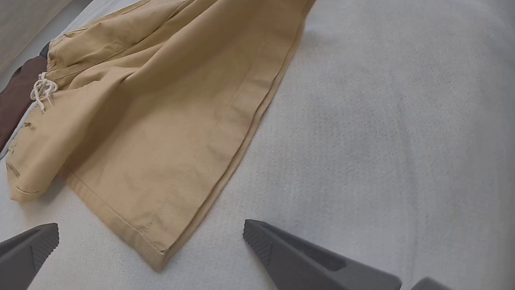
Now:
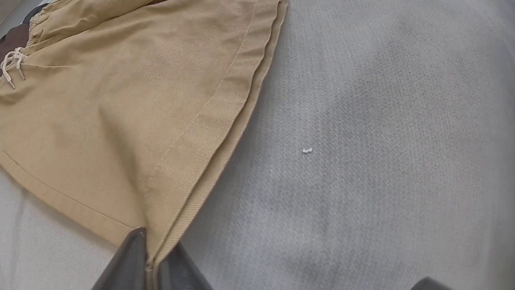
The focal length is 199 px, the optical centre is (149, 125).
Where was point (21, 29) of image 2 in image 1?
[37, 62]
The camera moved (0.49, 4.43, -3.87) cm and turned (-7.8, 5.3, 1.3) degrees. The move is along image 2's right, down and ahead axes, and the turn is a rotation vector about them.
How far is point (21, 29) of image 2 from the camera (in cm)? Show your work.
Same point in image 1: (37, 62)
Lens distortion: too large to triangulate
Depth by eye ~ 48.7 cm
